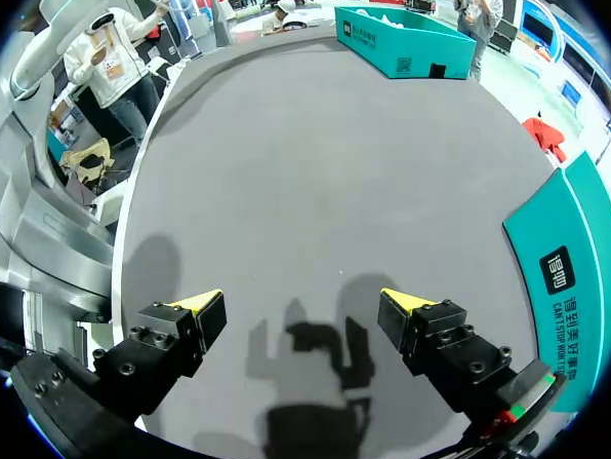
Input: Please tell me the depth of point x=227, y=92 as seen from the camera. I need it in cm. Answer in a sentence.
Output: The depth of point x=227, y=92 is 44.3 centimeters.
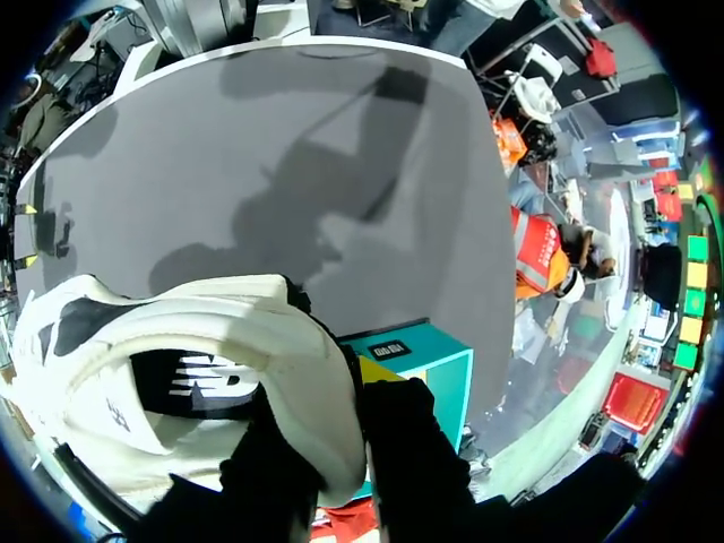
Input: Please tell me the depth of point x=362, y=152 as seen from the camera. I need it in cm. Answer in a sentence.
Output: The depth of point x=362, y=152 is 38.8 centimeters.
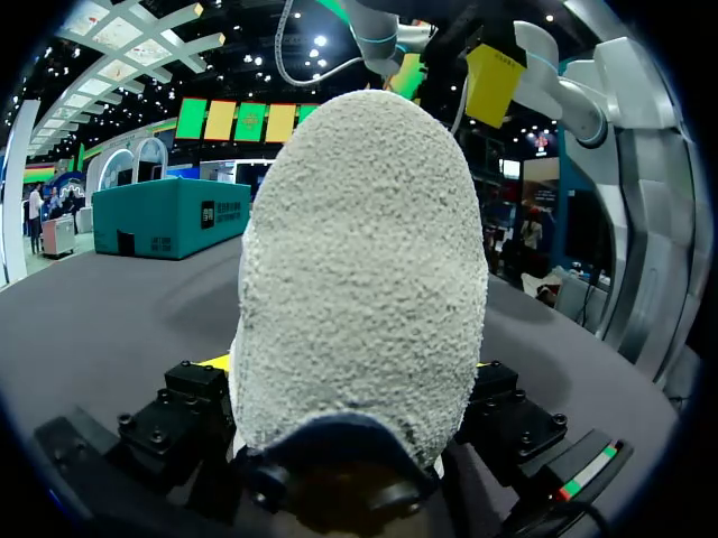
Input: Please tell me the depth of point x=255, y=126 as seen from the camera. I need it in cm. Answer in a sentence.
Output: The depth of point x=255, y=126 is 468.0 centimeters.
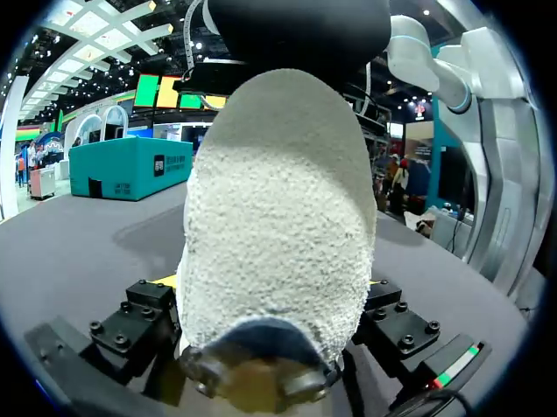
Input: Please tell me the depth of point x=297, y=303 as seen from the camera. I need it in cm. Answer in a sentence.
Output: The depth of point x=297, y=303 is 5.0 centimeters.
